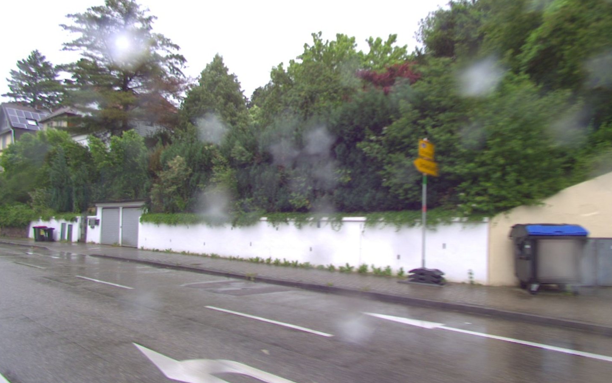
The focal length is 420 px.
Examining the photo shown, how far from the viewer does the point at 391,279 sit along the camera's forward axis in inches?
442

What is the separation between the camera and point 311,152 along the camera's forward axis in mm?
14389

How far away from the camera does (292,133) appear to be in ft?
48.1

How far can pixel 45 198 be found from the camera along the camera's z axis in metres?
33.2

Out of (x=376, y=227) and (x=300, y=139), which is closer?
(x=376, y=227)

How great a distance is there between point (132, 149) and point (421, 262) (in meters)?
23.3

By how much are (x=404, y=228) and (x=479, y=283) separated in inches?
94.6

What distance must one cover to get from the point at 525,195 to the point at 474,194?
113cm

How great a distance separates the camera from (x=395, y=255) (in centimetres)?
1148

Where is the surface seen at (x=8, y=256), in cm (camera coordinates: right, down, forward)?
(-1107, 235, 1612)

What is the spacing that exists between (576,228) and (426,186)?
145 inches

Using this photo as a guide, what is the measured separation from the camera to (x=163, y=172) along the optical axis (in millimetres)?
20041

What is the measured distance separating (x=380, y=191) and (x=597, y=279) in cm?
570

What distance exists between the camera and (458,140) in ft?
32.9

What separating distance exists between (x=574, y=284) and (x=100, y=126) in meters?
38.5

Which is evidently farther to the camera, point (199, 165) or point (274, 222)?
point (199, 165)

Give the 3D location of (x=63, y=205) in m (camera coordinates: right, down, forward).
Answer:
(-17.14, 0.95, 30.61)

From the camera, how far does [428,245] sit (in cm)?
1057

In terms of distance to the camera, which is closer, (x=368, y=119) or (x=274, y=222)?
(x=368, y=119)

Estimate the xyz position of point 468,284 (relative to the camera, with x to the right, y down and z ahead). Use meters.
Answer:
(3.85, 2.13, 9.82)

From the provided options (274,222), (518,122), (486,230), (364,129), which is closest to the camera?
(518,122)

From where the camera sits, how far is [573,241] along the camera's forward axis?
8.46 metres

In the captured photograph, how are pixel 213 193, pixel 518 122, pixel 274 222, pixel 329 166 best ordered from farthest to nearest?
pixel 213 193 → pixel 274 222 → pixel 329 166 → pixel 518 122
